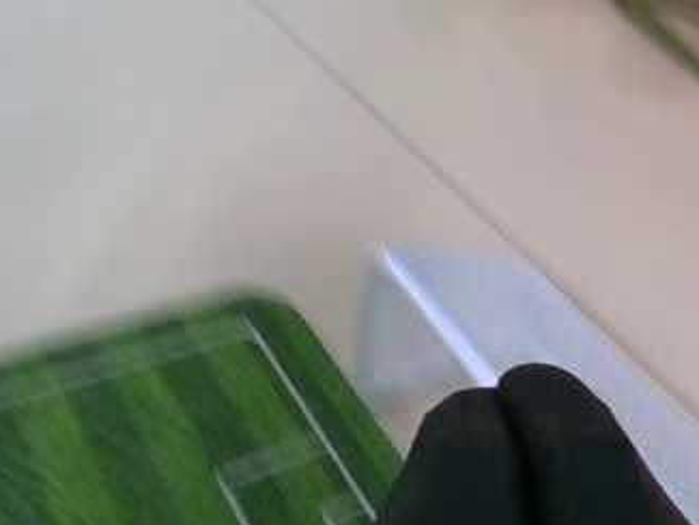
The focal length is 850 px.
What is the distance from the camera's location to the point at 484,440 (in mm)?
74

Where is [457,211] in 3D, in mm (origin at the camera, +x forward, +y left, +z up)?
(318, -41, 19)

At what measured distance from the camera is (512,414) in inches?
3.10

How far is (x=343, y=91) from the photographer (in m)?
0.365

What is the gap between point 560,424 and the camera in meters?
0.074

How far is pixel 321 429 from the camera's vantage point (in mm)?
235

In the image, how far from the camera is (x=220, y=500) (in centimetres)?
21.4

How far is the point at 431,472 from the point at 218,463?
0.530 feet

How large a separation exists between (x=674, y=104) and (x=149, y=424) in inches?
11.21

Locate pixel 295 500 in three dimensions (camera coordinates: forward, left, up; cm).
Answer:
(21.6, 1.4, -6.1)

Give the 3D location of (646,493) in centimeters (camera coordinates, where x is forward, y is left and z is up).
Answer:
(6.5, -2.4, -1.9)

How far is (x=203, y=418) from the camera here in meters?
0.235

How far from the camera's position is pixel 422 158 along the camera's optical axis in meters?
0.339

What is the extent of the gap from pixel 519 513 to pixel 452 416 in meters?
0.016

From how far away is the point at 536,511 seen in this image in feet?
0.219
